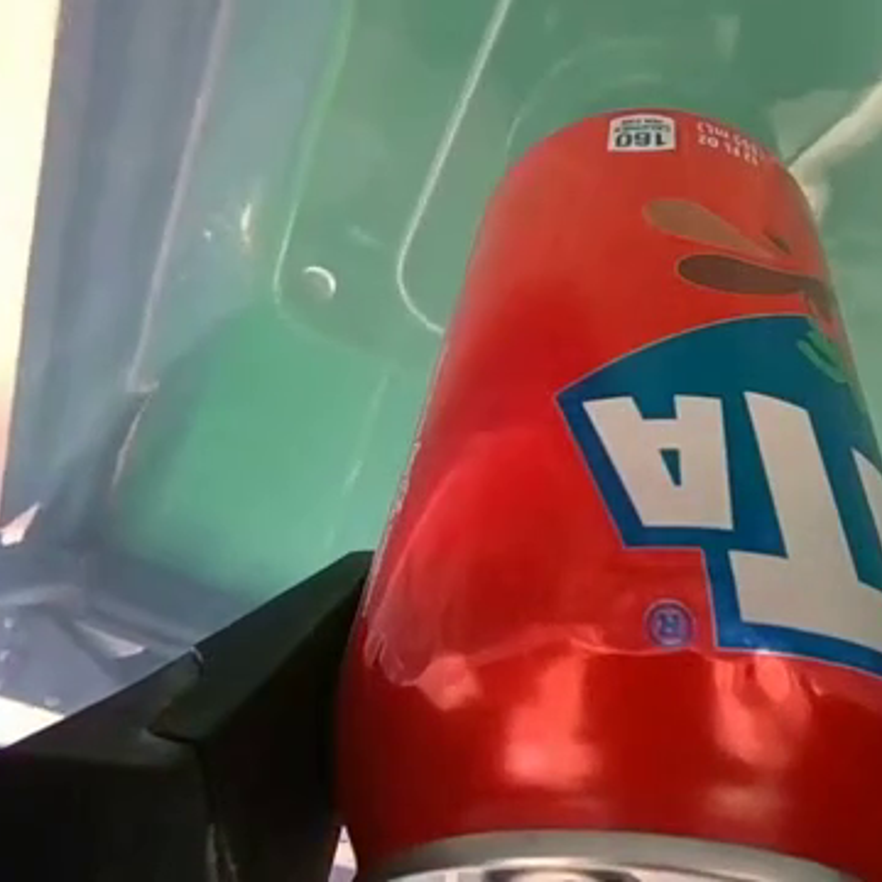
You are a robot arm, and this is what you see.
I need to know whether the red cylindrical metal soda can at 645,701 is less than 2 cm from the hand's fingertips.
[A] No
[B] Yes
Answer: [A] No
